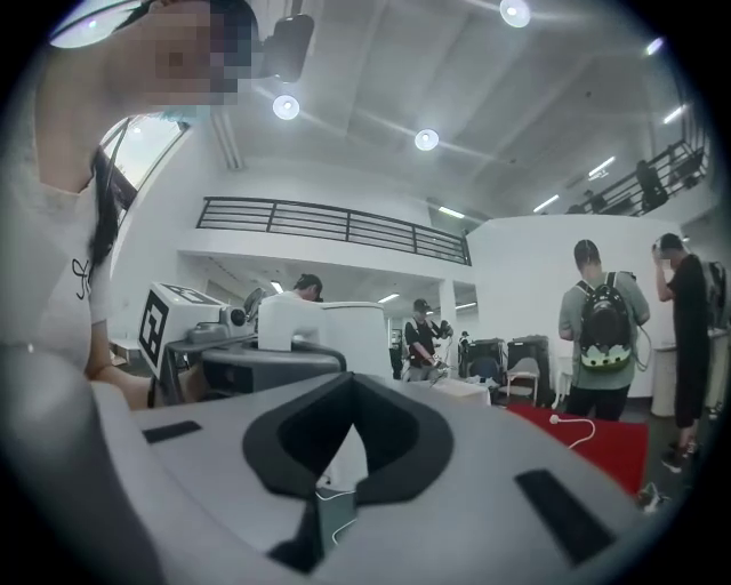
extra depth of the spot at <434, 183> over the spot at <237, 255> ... 1.08 m
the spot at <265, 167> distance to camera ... 2.97 m
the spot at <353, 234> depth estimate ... 3.12 m
